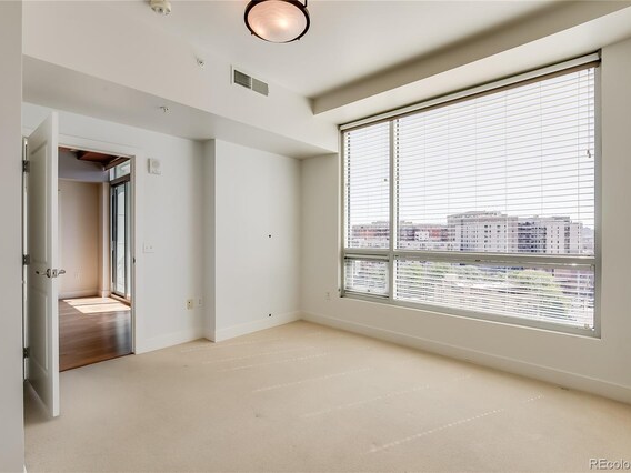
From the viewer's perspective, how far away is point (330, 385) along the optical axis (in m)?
2.82

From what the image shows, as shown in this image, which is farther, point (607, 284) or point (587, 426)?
point (607, 284)

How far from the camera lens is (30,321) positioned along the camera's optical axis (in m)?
2.70

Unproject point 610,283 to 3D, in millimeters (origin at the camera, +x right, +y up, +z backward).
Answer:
(2302, -369, -2722)

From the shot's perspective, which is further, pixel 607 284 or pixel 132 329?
pixel 132 329

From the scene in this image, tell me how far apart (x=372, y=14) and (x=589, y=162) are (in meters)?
2.13

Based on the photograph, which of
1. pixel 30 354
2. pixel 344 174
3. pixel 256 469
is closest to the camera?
pixel 256 469

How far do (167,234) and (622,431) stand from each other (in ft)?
13.6

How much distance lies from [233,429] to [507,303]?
269 cm

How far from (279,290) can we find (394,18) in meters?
3.42

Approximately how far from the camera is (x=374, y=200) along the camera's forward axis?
4.35m

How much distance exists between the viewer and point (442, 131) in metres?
3.75

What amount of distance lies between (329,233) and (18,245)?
3501 mm

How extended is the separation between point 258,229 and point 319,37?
238cm

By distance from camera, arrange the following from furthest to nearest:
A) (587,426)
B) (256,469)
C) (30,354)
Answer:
(30,354) > (587,426) > (256,469)

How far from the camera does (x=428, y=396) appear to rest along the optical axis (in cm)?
267

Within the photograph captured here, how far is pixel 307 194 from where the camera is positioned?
497cm

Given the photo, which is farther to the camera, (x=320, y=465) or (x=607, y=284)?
(x=607, y=284)

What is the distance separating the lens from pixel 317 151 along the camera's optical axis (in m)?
4.53

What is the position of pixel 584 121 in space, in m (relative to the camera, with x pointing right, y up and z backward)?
(2.24, 0.96, -2.90)

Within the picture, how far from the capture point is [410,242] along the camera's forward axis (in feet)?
13.2

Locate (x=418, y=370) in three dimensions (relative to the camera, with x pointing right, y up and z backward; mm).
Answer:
(951, -1244, -3181)

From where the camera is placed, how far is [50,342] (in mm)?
2268
